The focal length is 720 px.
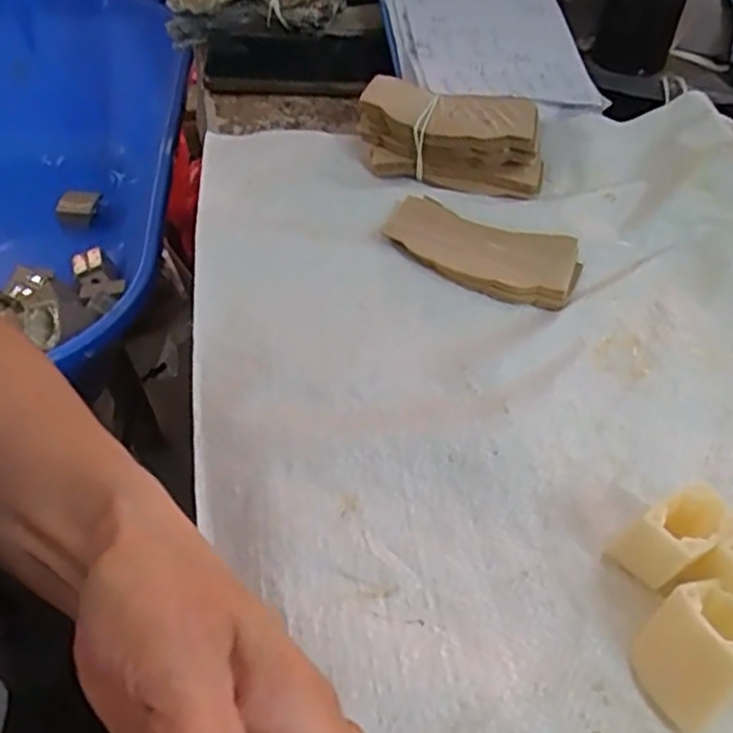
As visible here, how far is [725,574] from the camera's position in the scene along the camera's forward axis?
262 millimetres

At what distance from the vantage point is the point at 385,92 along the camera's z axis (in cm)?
47.8

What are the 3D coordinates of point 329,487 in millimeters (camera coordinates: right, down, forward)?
(-16, 53, 318)

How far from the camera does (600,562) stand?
0.303m

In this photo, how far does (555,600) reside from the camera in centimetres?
29.2

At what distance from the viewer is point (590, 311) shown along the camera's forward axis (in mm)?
394

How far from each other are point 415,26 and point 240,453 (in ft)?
1.284

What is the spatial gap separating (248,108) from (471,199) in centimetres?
18.6

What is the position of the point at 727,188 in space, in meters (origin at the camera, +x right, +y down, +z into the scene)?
(0.230, -0.114, 0.447)

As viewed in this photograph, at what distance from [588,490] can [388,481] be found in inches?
3.59

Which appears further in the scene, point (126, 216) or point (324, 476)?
point (126, 216)

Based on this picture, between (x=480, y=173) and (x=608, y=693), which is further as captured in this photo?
(x=480, y=173)

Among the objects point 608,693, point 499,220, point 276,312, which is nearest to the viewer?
point 608,693

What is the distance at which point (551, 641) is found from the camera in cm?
28.0

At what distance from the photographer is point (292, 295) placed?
394mm

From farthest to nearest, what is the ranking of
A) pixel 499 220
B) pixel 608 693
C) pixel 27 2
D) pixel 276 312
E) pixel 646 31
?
pixel 27 2 > pixel 646 31 > pixel 499 220 > pixel 276 312 > pixel 608 693

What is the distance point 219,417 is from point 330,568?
95 millimetres

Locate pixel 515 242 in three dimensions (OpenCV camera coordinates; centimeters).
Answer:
(8.8, -7.3, 42.2)

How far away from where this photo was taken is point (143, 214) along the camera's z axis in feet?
2.851

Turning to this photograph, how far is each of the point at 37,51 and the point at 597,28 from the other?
634 millimetres

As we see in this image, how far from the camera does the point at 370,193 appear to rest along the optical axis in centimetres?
46.0

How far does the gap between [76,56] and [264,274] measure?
0.613 meters

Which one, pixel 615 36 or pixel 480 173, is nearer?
pixel 480 173
